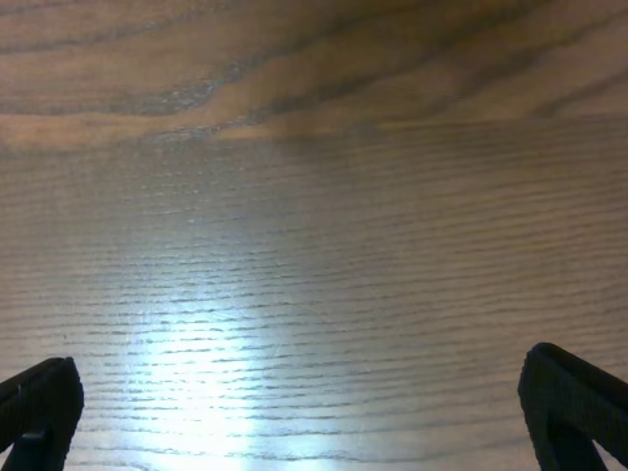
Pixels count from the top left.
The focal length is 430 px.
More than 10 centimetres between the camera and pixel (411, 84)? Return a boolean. true
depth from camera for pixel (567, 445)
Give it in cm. 8.3 centimetres
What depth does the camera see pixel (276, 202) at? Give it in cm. 19.7 centimetres
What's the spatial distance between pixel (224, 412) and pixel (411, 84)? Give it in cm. 18.2 centimetres
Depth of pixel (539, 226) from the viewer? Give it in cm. 19.8 centimetres
